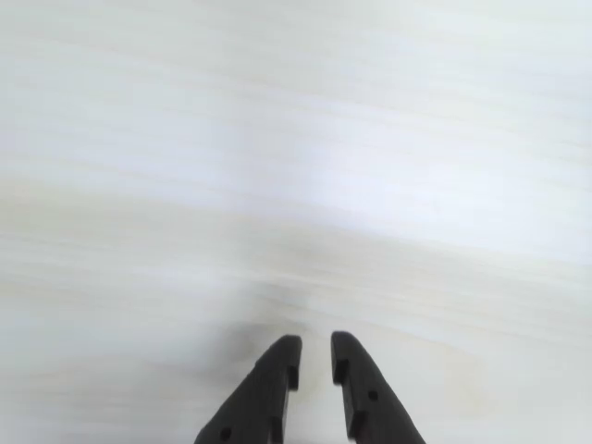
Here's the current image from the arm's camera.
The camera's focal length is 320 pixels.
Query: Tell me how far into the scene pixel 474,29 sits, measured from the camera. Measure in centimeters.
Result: Its depth is about 13.8 centimeters.
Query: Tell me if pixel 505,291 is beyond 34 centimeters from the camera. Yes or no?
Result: No.
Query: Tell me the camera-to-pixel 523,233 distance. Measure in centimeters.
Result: About 13.8 centimeters from the camera.
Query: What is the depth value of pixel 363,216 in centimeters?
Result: Pixel 363,216 sits about 13.5 centimeters away.
